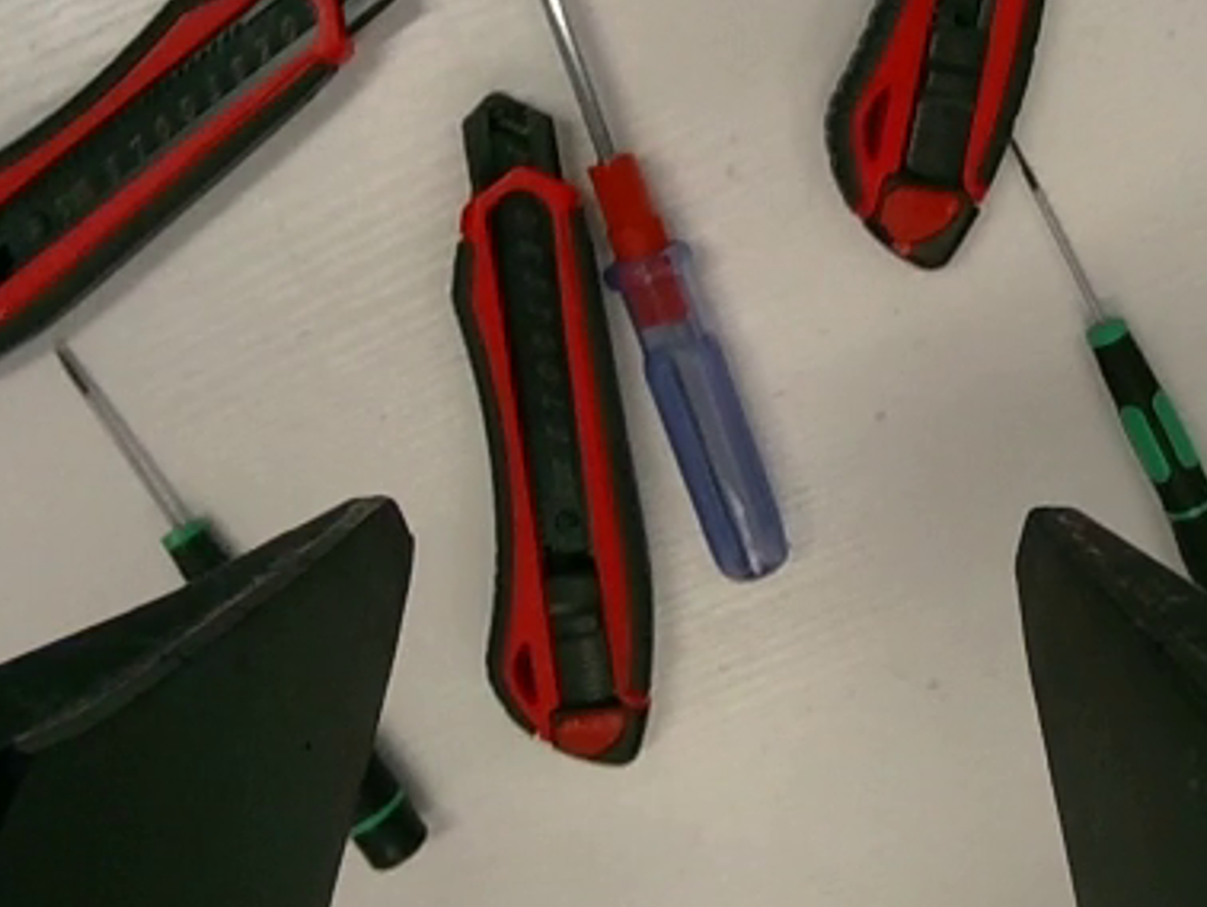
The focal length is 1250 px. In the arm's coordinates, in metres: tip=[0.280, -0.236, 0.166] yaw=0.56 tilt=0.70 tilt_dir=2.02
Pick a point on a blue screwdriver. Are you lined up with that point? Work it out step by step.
Blue screwdriver: at (691, 384)
Spot straight below the gripper: (673, 353)
Gap right in the image ≈ 0.004 m
Gap up in the image ≈ -0.007 m
Image right, in the arm's axes = (cos(yaw), sin(yaw)) = (cos(0.56), sin(0.56)) = (0.847, 0.531)
Image up, in the arm's axes = (-sin(yaw), cos(yaw)) = (-0.531, 0.847)
Move = gap right × image right + gap up × image up = 0.004 × (0.847, 0.531) + (-0.007) × (-0.531, 0.847) = (0.007, -0.004) m
Target = tip + move = (0.280, -0.236) + (0.007, -0.004) = (0.287, -0.240) m
Distance to move = √(0.007² + (-0.004)²) = 0.008 m
Lined up (within 0.02 m)? 0.008 < 0.02, so yes
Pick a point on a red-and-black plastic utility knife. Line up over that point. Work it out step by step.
Red-and-black plastic utility knife: at (569, 627)
Spot straight below the gripper: (673, 353)
Gap right in the image ≈ -0.025 m
Gap up in the image ≈ -0.064 m
Image right, in the arm's axes = (cos(yaw), sin(yaw)) = (cos(0.56), sin(0.56)) = (0.847, 0.531)
Image up, in the arm's axes = (-sin(yaw), cos(yaw)) = (-0.531, 0.847)
Move = gap right × image right + gap up × image up = -0.025 × (0.847, 0.531) + (-0.064) × (-0.531, 0.847) = (0.013, -0.067) m
Target = tip + move = (0.280, -0.236) + (0.013, -0.067) = (0.293, -0.303) m
Distance to move = √(0.013² + (-0.067)²) = 0.068 m
Lined up before moving (within 0.02 m)? 0.068 ≥ 0.02, so no
